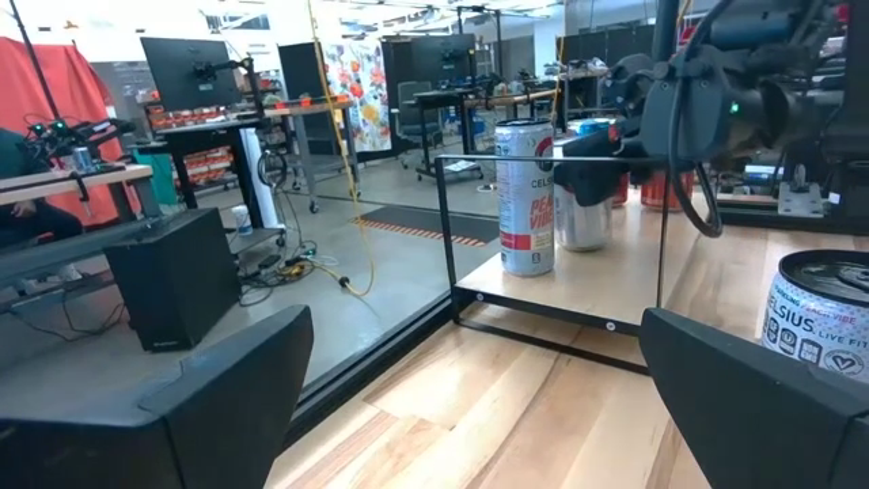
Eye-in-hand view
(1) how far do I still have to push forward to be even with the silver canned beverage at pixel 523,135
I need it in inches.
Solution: about 12.9 in
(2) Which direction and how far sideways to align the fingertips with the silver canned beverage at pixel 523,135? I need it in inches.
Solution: right 2.7 in
